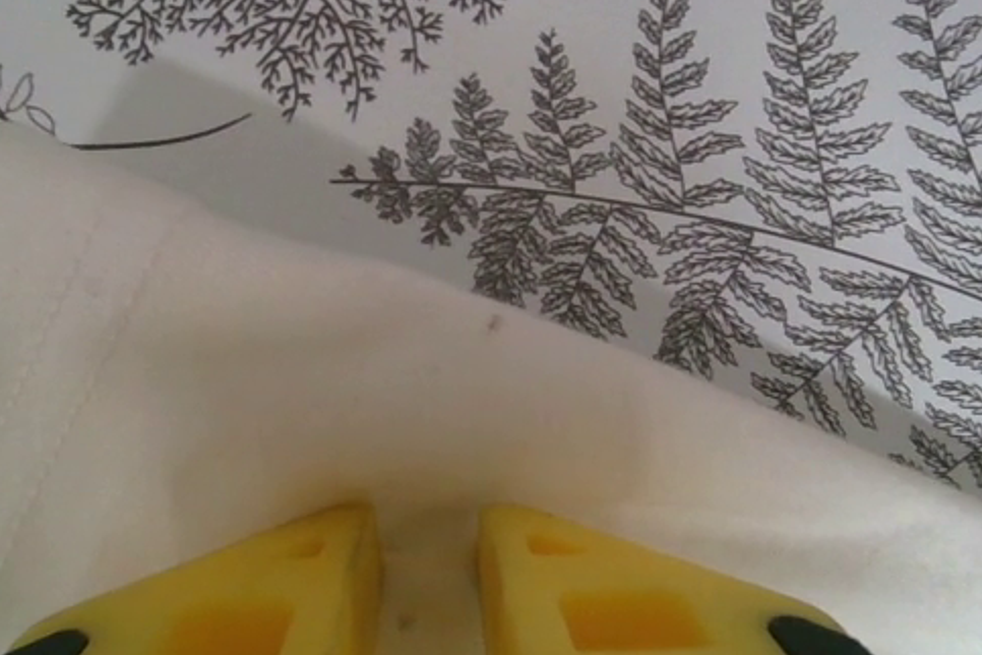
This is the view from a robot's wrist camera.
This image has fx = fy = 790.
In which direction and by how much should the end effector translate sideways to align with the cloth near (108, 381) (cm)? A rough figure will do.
4 to the left
